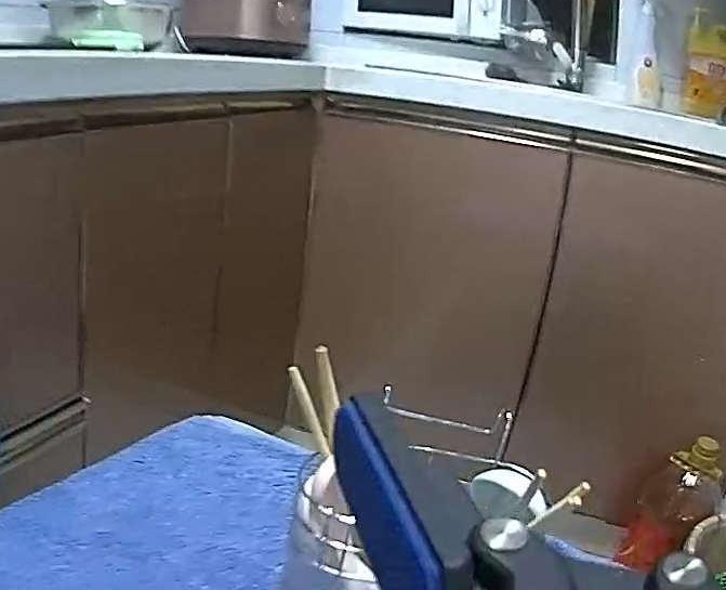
Please tell me the depth of the spot at <41, 161> as seen from the camera. Use mm. Answer: Approximately 552 millimeters.
Which is nearer in depth, the spot at <299, 191> or the spot at <423, 60>? Answer: The spot at <299, 191> is closest.
Which is more close to camera, the spot at <461, 546> or the spot at <537, 94>? Answer: The spot at <461, 546>, it seems.
For this image, is the camera closer to the spot at <712, 262> or not, when compared with the spot at <24, 299>? Reply YES or NO. Answer: NO
Could you tell me how far apart the spot at <461, 546> and the spot at <299, 191> really are? Use mm. Answer: It comes to 1081 millimeters.
